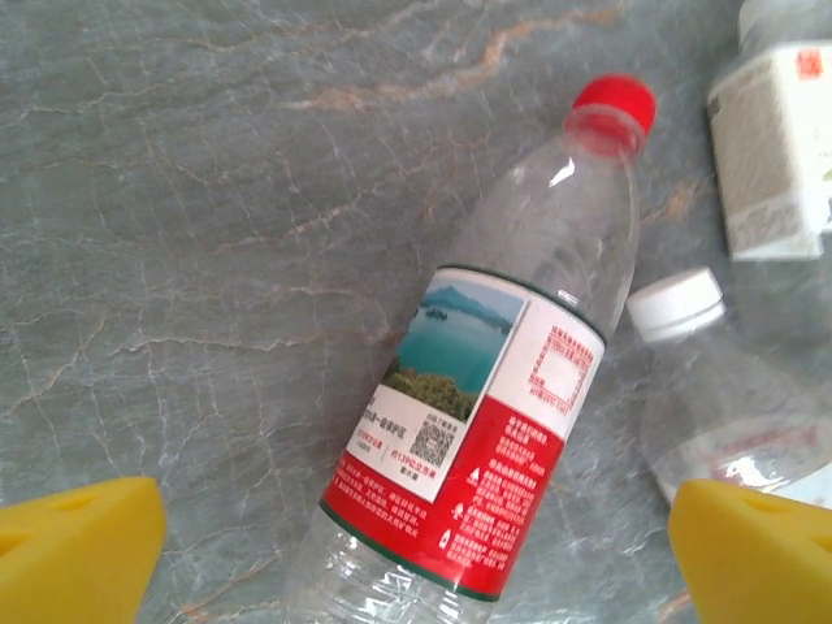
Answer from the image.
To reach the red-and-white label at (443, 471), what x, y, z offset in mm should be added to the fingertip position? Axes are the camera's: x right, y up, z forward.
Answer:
(9, -11, 54)
